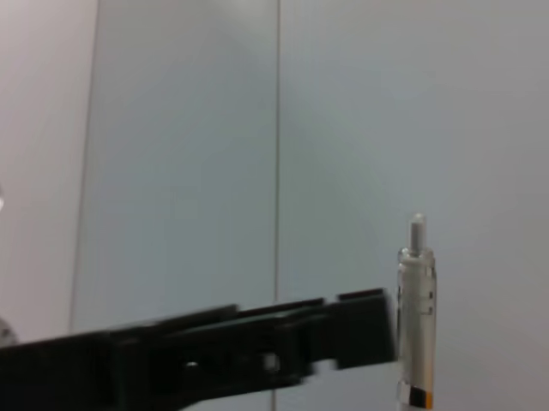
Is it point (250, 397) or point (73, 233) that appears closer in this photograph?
point (250, 397)

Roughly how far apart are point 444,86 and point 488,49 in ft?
0.152

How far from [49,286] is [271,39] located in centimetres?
48.1

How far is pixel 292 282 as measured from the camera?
1.786 feet

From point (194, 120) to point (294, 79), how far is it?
163 millimetres

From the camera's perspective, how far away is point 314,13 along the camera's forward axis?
58.8 centimetres

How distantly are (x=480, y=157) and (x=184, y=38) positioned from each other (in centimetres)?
45.6

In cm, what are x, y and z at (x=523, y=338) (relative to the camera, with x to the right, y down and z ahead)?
(18.5, 10.0, 39.9)

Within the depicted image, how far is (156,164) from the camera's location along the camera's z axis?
71.8 centimetres

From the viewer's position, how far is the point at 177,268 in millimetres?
657

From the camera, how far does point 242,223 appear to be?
0.601 meters

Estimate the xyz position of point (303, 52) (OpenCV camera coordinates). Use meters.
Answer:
(0.026, -0.174, 0.588)

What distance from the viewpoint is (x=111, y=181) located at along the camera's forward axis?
77.9cm

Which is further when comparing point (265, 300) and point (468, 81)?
point (265, 300)

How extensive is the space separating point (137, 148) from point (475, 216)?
0.493 metres

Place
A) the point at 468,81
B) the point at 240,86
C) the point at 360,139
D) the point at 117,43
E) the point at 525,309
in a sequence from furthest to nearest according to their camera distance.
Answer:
the point at 117,43 → the point at 240,86 → the point at 360,139 → the point at 468,81 → the point at 525,309

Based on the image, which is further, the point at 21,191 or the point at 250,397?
the point at 21,191

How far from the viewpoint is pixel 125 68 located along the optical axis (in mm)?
803

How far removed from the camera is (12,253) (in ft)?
2.426

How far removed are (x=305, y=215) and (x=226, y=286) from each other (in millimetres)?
133

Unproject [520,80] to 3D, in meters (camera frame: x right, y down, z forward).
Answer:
(0.198, -0.104, 0.434)

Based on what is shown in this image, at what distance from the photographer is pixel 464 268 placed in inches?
17.17

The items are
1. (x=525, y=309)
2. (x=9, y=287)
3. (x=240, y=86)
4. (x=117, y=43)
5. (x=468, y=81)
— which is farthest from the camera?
(x=117, y=43)
